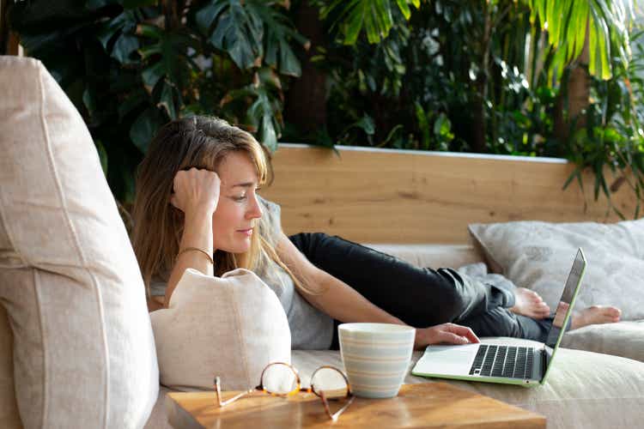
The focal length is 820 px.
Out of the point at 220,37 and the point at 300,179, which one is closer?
the point at 220,37

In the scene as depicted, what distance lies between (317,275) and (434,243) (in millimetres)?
1354

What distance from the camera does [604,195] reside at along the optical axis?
3486 mm

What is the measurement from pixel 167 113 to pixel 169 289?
3.96ft

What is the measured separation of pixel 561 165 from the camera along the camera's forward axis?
3.45 m

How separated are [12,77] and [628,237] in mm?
2368

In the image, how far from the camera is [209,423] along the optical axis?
33.8 inches

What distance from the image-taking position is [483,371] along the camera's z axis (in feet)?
4.73

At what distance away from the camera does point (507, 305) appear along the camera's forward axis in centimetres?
226

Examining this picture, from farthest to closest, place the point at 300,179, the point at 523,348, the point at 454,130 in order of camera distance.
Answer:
the point at 454,130, the point at 300,179, the point at 523,348

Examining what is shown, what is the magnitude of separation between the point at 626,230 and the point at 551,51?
3.01 feet

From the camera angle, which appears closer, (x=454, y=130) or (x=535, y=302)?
(x=535, y=302)

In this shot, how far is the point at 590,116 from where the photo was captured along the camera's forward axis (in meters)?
3.57

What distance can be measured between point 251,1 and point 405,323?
1.33 m

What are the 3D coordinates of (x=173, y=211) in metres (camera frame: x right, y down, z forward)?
(-0.32, -0.01, 1.76)

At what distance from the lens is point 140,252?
5.65ft

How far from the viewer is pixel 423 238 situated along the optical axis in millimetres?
3225

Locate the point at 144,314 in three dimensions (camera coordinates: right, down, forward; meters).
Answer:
(-0.25, 0.14, 1.13)

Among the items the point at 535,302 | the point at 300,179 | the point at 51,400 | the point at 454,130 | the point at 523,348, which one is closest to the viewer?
the point at 51,400

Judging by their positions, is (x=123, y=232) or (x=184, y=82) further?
(x=184, y=82)

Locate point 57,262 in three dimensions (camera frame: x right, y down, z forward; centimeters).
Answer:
(-33, 6, 102)

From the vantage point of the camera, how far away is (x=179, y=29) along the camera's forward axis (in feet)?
8.85

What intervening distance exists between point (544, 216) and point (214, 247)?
2028 millimetres
